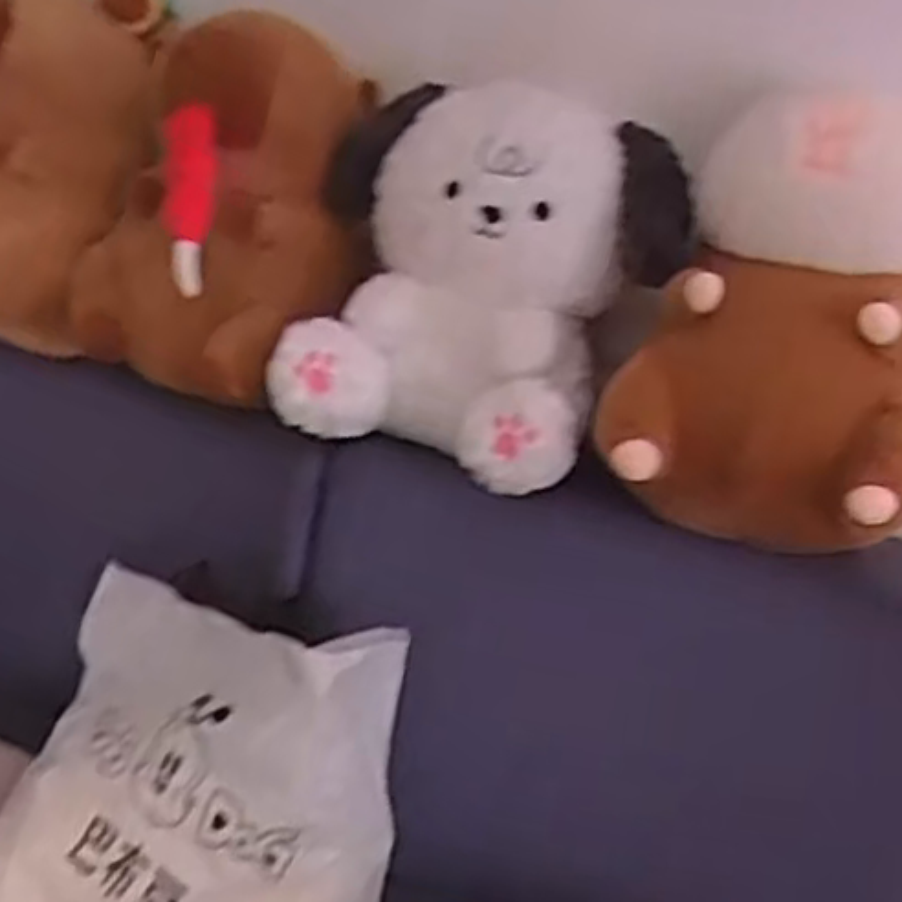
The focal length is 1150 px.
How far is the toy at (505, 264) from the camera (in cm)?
78.5
